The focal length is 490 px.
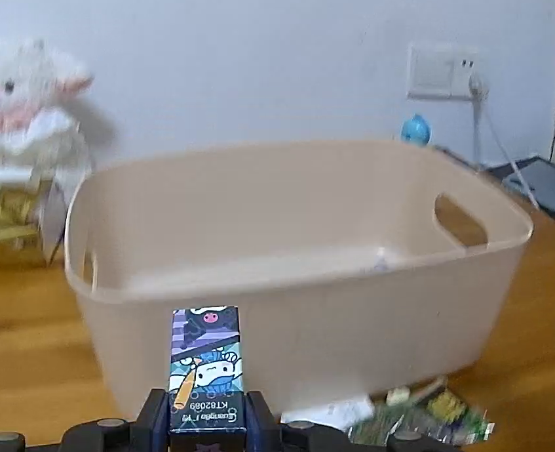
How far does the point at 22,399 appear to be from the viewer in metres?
0.303

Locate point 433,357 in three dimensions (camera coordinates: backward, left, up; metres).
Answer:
(-0.308, -0.106, -0.085)

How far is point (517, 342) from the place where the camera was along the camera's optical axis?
37.5cm

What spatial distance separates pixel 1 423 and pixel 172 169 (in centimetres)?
24.3

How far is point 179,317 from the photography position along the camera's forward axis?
165 millimetres

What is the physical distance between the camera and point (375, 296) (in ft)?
0.835

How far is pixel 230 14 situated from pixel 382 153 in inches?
13.37

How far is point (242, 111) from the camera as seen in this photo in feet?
2.342

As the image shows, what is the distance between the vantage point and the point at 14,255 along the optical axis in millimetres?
452

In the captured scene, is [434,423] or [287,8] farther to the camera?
[287,8]

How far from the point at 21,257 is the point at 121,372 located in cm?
27.5

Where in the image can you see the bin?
[299, 277]

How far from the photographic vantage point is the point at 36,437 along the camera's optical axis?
0.274 meters

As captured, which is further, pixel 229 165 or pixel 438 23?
pixel 438 23

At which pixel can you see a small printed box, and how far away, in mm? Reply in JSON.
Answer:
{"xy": [205, 375], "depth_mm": 141}

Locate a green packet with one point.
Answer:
(417,424)

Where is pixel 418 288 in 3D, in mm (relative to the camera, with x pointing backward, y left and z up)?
(-263, -79, -33)

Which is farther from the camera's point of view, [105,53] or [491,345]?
[105,53]

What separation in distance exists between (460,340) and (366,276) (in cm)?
11.2

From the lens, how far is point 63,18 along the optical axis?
57.2 centimetres
